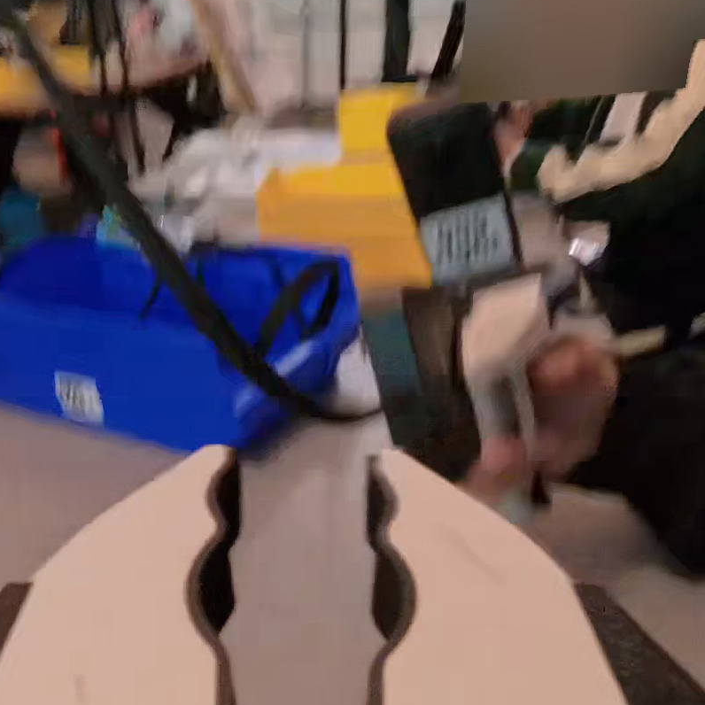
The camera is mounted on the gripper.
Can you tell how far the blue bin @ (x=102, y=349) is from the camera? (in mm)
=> It's roughly 501 millimetres from the lens.
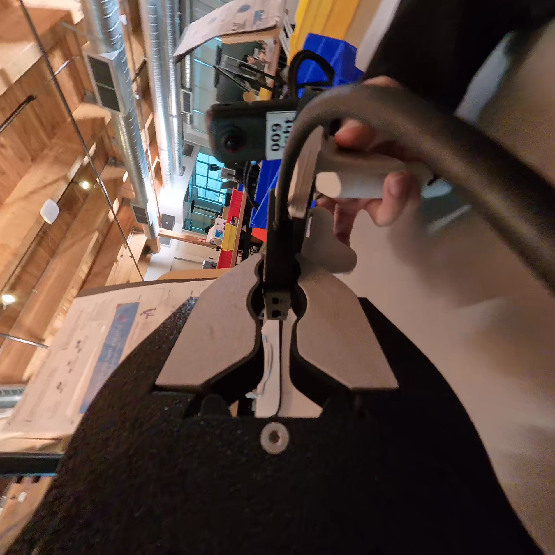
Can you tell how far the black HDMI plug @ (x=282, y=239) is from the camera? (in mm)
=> It's roughly 107 millimetres from the lens.
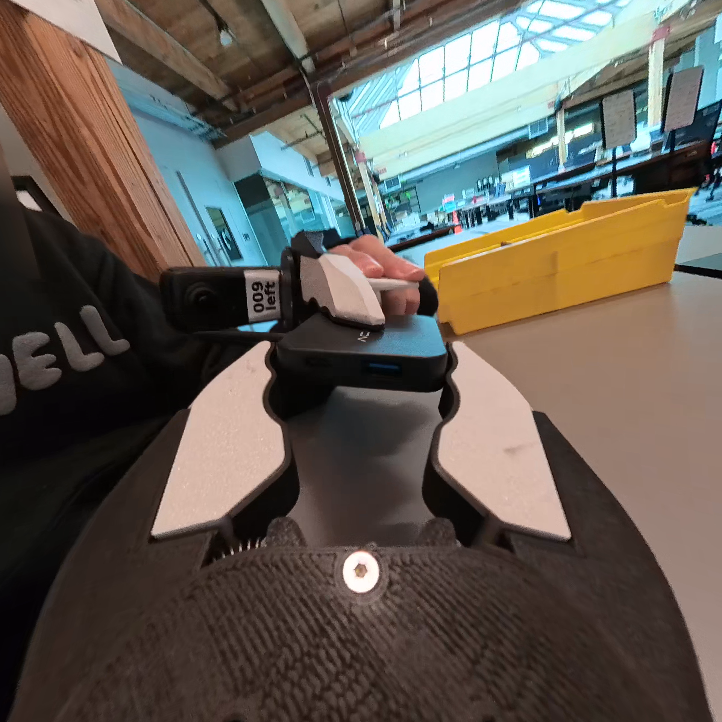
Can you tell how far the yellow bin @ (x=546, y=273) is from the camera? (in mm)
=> It's roughly 379 millimetres from the lens.
